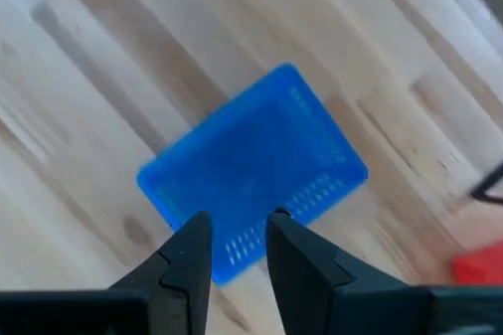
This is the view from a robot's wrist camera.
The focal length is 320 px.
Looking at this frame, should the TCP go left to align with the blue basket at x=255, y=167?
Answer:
no
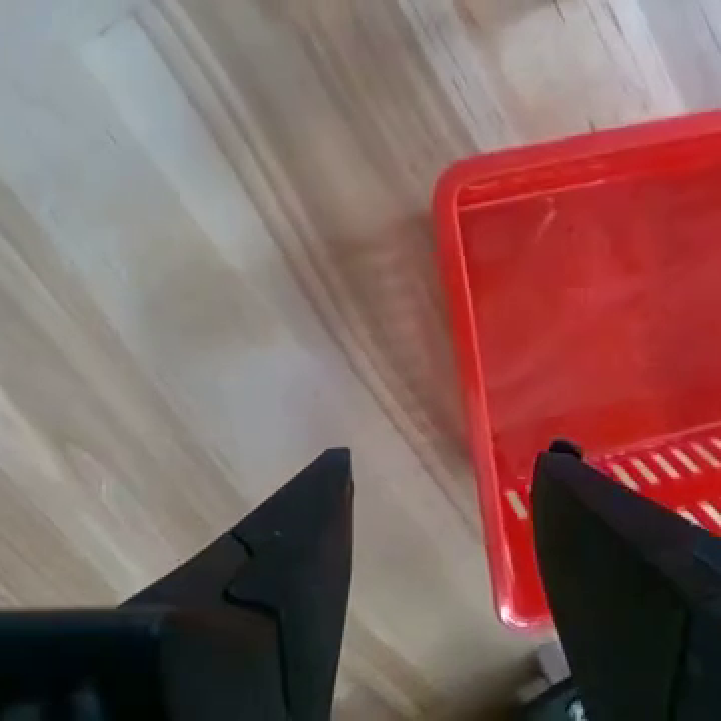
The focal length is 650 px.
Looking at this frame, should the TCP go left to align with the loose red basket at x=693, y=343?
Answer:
no
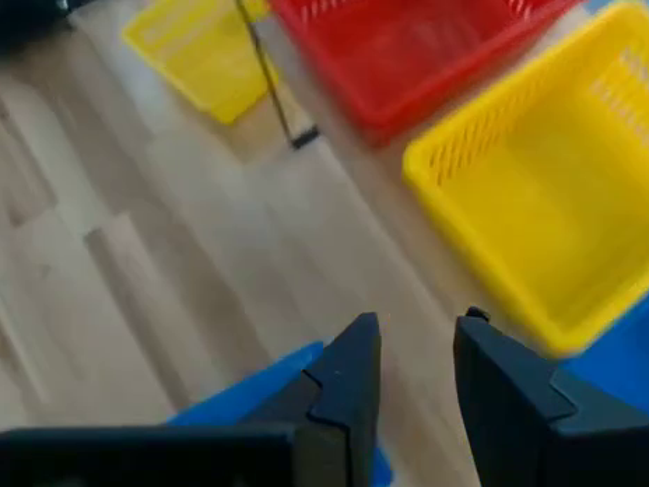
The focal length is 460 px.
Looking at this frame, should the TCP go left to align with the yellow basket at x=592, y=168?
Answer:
no
